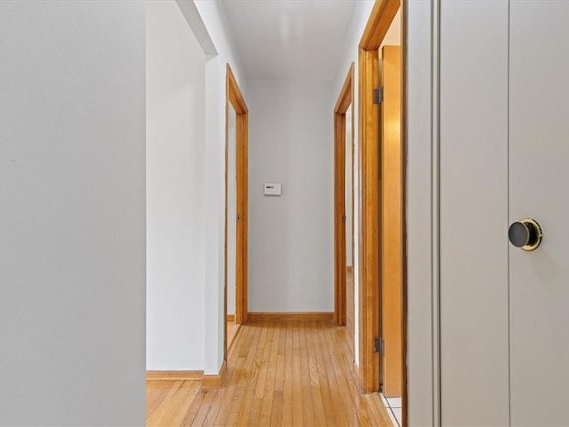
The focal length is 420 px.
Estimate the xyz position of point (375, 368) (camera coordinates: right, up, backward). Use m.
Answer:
(0.54, -0.92, -2.48)

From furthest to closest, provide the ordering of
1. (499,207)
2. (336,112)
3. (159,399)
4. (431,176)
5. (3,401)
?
(336,112) > (159,399) > (431,176) > (499,207) > (3,401)

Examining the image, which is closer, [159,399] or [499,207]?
[499,207]

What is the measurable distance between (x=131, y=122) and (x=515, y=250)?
105cm

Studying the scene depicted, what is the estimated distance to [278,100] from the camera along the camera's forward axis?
4311 mm

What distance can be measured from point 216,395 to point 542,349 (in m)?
2.10

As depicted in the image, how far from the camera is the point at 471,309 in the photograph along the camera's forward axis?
106 centimetres

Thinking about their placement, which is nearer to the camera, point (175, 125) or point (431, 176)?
point (431, 176)

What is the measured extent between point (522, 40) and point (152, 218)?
2336 millimetres

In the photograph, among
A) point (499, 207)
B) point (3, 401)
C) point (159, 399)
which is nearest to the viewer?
point (3, 401)

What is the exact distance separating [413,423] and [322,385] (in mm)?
1210

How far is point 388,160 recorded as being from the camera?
8.02 feet

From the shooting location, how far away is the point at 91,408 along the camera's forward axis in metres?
0.97

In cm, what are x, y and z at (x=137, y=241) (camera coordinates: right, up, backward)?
(-44, -8, -127)

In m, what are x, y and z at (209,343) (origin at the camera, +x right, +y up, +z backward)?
(-0.47, -0.82, -2.64)

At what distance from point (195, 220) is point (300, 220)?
69.5 inches

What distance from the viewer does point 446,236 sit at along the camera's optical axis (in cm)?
121

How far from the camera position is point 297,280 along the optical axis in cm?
428

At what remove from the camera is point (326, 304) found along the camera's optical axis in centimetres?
427

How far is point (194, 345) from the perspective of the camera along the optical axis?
8.91ft

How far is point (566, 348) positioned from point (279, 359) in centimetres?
259

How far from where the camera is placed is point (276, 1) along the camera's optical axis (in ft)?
9.12

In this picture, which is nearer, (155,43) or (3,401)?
(3,401)
